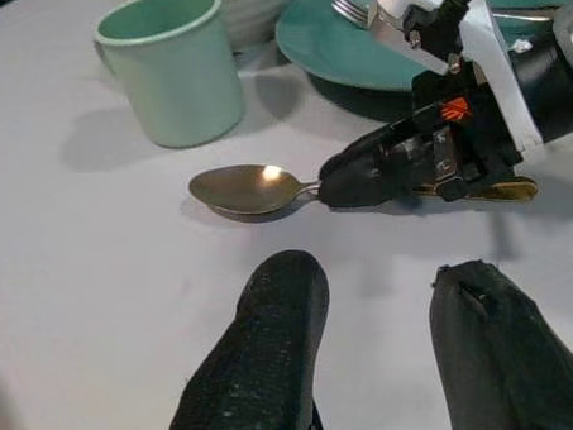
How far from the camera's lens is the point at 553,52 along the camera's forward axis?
205mm

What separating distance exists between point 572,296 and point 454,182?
0.073 m

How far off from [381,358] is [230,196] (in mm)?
137

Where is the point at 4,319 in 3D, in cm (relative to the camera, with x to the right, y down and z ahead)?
(-14.7, 5.5, 28.1)

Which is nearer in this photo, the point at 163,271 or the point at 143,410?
the point at 143,410

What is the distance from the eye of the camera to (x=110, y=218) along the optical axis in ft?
1.067

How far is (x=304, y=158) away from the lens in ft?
1.079

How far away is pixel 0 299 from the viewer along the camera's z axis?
293 millimetres

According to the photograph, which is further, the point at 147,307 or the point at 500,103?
the point at 147,307

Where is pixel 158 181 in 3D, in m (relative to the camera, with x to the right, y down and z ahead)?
(-0.082, -0.021, 0.343)

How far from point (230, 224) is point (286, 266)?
0.210m

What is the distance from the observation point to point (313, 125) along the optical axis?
0.354m

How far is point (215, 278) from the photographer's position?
0.887 ft

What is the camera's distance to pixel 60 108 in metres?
0.447

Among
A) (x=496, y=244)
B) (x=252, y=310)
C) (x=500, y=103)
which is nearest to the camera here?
(x=252, y=310)

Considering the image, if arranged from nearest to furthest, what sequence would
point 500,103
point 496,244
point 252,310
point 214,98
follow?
point 252,310, point 500,103, point 496,244, point 214,98

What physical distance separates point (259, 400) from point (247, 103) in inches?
13.75

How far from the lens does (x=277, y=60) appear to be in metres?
0.433

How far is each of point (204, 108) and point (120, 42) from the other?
0.204 feet

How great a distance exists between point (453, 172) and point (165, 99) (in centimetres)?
19.7

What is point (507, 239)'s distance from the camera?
24.7 cm

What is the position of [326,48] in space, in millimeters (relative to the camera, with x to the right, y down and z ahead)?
(32, -130, 407)
